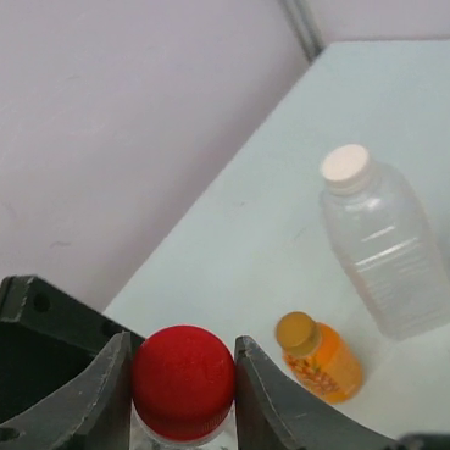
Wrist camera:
If a lidar swept both from the same distance, which of the large bottle near <383, 242> or the white cap near <348, 166> would it hit with more beams?

The large bottle.

Suppose the large bottle near <383, 242> is to be moved into the red cap near <182, 366>'s column of the photo. Is the needed shift toward the right?

No.

If the large bottle near <383, 242> and the white cap near <348, 166> were each laid flat in a case, which would need the shorter case, the white cap near <348, 166> or the large bottle near <383, 242>?

The white cap.

Which of the large bottle near <383, 242> or the red cap near <182, 366> could the wrist camera touch with a longer straight move?

The large bottle.

If I tell you to grab whichever is farther right in the image, which do you take, the large bottle near <383, 242> or the red cap near <182, 366>?

The large bottle.

